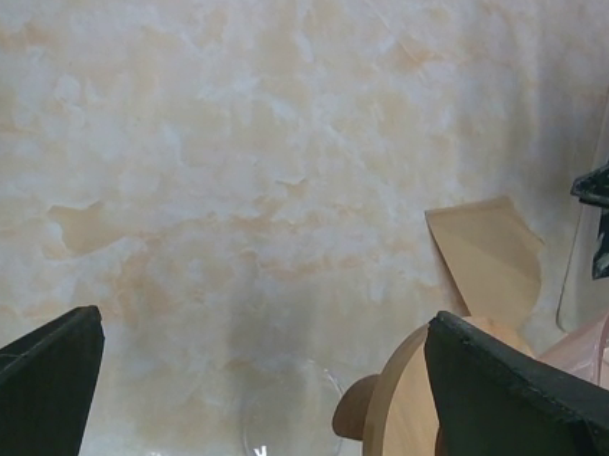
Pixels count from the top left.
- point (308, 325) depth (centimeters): 38.3
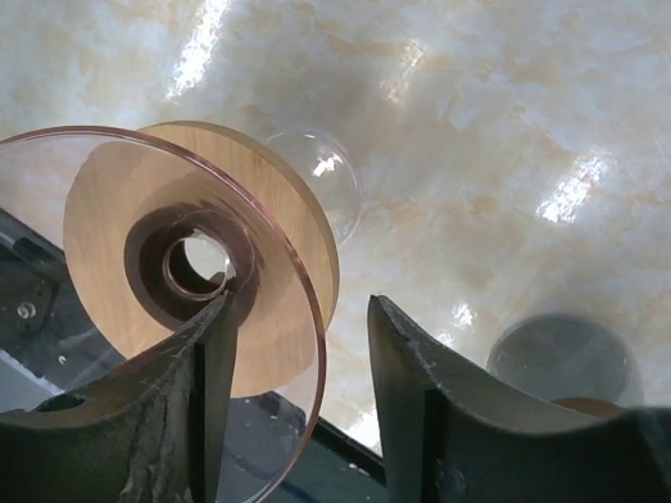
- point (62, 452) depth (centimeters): 4.4
